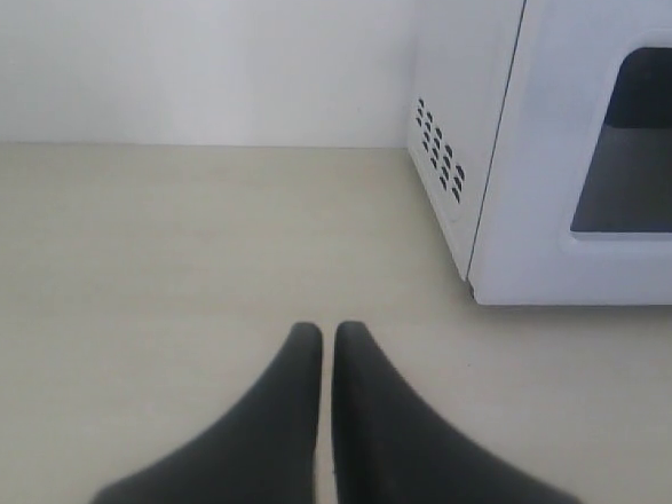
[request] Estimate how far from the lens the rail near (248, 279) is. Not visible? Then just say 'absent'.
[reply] absent
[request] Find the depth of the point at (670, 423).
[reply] 339 mm
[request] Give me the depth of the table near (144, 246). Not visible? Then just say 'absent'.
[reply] 493 mm
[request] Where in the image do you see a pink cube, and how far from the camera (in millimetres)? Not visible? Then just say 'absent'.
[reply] absent
